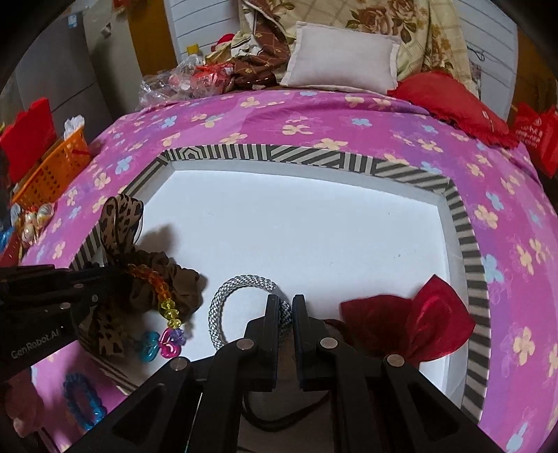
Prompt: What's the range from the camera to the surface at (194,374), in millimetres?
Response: 65 mm

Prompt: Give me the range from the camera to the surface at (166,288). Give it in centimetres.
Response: 13.0 cm

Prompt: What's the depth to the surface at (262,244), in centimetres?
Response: 16.7 cm

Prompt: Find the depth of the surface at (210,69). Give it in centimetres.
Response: 62.2 cm

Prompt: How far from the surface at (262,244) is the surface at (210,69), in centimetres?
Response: 90.8 cm

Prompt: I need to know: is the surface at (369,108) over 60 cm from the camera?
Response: No

